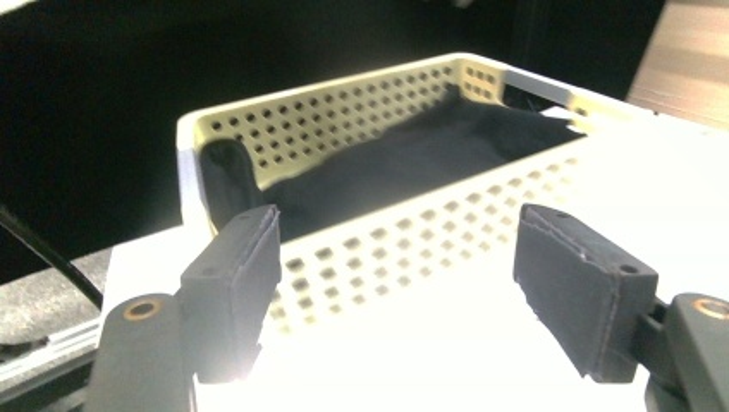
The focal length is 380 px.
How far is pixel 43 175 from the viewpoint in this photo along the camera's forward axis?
0.992 metres

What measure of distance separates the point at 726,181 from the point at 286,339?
0.372 meters

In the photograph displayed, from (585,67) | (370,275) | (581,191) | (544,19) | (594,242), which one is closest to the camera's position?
(594,242)

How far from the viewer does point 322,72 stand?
1.139m

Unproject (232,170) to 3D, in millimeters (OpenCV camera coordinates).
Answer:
(-101, -27, 289)

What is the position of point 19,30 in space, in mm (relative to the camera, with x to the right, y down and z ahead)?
(-754, -385, 817)

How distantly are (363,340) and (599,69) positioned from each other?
4.366 ft

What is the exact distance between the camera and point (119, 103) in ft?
3.181

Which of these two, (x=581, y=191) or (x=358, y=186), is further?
(x=358, y=186)

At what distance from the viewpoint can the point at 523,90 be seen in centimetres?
36.5

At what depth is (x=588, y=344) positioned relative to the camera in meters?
0.074

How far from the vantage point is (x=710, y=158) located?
37.6 centimetres

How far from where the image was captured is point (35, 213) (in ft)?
3.386

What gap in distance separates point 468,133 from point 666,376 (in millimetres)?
329

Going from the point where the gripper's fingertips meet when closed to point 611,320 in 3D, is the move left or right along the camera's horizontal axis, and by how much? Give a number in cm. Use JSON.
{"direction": "right", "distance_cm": 3.7}

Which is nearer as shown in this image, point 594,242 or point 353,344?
point 594,242

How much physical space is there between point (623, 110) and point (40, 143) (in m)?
1.223

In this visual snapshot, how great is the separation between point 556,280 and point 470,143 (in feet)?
0.955

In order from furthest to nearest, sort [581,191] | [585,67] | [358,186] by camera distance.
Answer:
[585,67]
[358,186]
[581,191]

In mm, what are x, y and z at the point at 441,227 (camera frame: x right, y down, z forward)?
(44, 13, 213)

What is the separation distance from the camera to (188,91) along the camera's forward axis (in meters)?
1.022

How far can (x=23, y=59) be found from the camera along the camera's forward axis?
2.778 ft

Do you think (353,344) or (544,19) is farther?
(544,19)

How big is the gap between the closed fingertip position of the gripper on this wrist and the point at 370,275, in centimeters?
10.4

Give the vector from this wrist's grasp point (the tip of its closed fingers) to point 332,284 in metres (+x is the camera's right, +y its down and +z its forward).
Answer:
(-0.026, 0.036, 0.089)

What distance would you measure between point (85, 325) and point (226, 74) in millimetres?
880

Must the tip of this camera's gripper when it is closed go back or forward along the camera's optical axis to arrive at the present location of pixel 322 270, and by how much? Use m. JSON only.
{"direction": "forward", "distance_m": 0.080}
